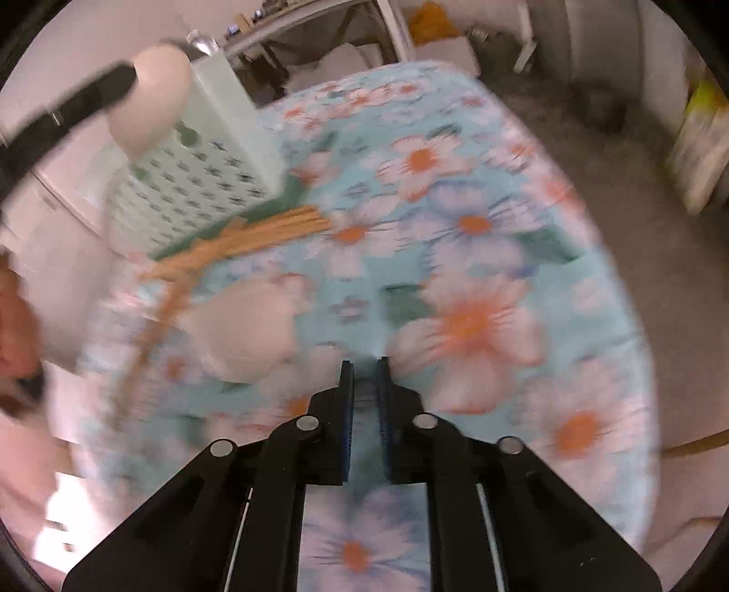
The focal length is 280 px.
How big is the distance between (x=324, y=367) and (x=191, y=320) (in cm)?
11.8

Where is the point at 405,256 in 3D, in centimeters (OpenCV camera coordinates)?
(2.2, -2.2, 13.6)

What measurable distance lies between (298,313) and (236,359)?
0.147 ft

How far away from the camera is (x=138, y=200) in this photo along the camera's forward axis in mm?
172

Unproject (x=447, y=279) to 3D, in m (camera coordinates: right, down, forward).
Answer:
(0.039, -0.009, 0.122)

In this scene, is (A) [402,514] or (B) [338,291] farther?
(B) [338,291]

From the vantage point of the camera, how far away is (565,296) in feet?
0.318

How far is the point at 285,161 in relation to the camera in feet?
0.771

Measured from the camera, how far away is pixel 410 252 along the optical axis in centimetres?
13.5

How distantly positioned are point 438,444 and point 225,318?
0.146 m

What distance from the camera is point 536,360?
0.092 meters

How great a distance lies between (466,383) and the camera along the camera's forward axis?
0.098 meters

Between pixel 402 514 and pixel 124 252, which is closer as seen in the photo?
pixel 402 514

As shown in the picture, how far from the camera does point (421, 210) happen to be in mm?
144

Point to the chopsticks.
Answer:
(255, 237)

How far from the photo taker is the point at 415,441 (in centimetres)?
7.1

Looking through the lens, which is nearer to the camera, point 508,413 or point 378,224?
point 508,413

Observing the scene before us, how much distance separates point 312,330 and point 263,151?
160mm
